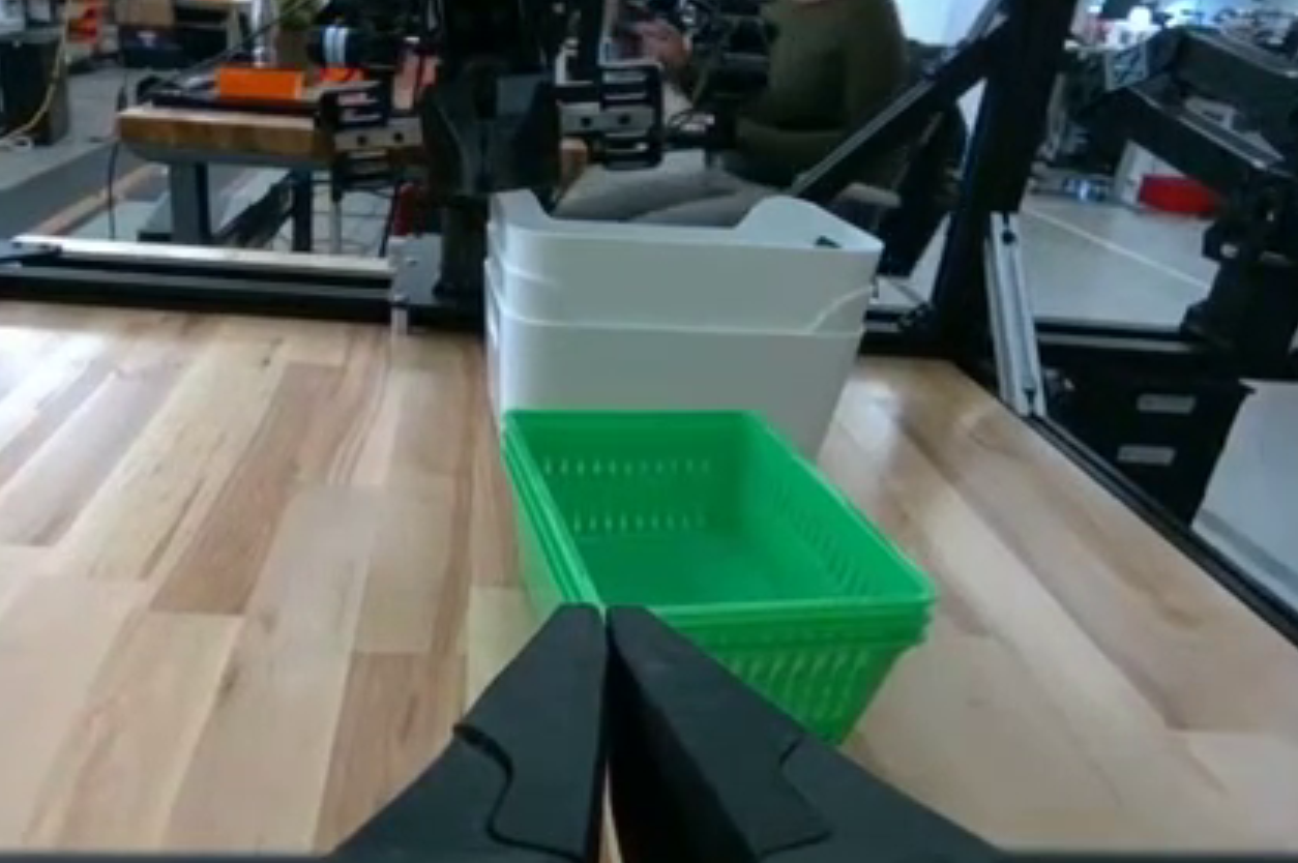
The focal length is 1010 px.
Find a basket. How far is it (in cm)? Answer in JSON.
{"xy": [687, 523], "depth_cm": 46.4}
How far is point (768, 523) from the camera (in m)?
0.432
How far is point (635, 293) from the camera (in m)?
0.512
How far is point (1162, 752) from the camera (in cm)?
37.4
